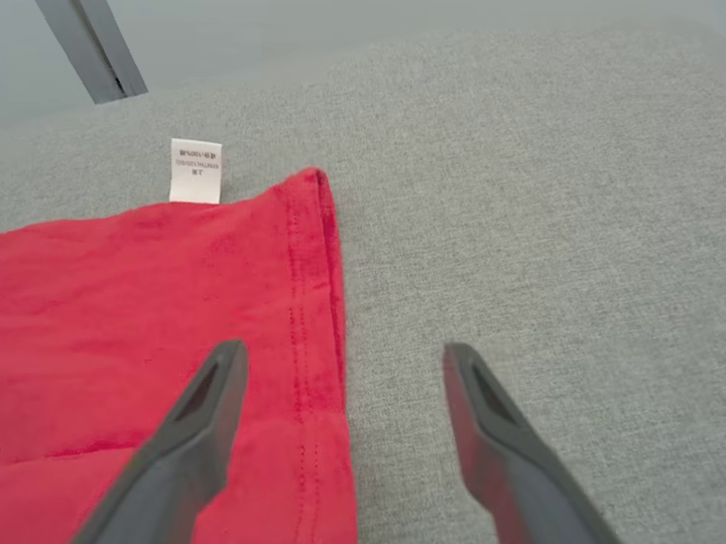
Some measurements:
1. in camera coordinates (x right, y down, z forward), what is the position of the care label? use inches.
(-2.5, -3.2, 9.9)
